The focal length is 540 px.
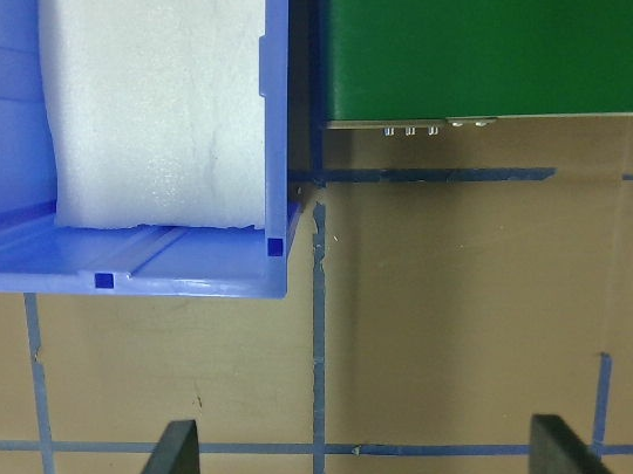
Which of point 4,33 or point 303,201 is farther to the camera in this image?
point 303,201

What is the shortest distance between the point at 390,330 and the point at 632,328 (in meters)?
0.199

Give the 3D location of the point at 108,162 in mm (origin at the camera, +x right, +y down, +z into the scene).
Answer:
(-150, -54, 393)

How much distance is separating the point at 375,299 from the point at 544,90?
202 mm

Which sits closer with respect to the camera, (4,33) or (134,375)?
(4,33)

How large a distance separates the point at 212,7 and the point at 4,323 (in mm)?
312

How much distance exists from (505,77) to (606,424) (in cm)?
31.8

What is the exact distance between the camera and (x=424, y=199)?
1.404 ft

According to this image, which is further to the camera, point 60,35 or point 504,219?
point 504,219

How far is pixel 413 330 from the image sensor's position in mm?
450

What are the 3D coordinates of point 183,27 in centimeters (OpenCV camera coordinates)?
(-9.1, -14.4, 37.3)

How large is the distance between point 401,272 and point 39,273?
0.859 ft

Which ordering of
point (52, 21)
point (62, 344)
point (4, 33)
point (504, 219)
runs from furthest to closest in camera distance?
point (62, 344) > point (504, 219) > point (52, 21) > point (4, 33)

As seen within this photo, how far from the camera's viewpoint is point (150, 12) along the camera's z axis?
0.372 m

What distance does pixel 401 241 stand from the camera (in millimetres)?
435

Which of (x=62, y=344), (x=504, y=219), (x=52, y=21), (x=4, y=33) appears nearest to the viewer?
(x=4, y=33)

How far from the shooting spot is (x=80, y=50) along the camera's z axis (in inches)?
14.89

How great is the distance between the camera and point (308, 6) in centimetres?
39.4

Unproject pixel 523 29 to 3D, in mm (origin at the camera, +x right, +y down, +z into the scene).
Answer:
(126, -126, 330)

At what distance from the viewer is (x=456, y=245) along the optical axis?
1.427 ft

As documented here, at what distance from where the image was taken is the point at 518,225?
431mm

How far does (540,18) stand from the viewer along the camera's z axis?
0.329 meters

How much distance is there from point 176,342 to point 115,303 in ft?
0.195
